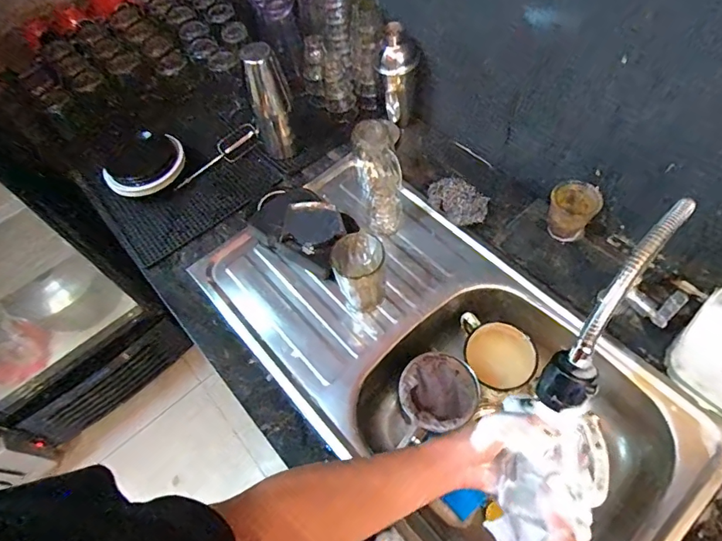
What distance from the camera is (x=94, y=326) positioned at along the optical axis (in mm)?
1349

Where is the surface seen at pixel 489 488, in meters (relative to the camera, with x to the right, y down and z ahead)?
(0.135, 0.230, 0.487)

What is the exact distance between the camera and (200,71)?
3.194ft

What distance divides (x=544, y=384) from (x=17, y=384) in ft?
4.595

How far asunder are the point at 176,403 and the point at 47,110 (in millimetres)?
1006

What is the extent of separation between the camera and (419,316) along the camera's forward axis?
718 millimetres

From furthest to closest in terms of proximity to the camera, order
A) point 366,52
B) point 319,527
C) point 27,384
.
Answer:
point 27,384 → point 366,52 → point 319,527

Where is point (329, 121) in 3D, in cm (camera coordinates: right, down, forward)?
(-6.4, -30.6, 95.0)

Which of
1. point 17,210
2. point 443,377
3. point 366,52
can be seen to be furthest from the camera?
point 17,210

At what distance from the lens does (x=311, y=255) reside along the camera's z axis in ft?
2.542

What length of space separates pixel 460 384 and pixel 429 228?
0.270 metres

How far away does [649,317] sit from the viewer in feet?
2.107

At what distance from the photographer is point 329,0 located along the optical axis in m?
0.854

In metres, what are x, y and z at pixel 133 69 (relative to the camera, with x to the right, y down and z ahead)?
(-0.485, -0.429, 0.986)

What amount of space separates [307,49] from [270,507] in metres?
0.822

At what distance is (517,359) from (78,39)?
117.2 cm

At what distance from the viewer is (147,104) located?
1018mm

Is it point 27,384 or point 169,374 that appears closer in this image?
point 27,384

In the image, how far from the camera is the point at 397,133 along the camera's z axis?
0.925 metres

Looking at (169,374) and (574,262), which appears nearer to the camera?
(574,262)

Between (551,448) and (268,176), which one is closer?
(551,448)

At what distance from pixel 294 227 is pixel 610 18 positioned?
54.5 cm

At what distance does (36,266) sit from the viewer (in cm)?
116.1
